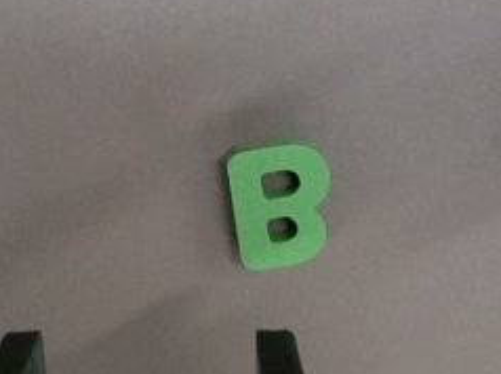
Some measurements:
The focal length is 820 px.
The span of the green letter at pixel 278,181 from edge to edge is 2.2 cm.
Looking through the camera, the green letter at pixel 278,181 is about 20.4 cm away.
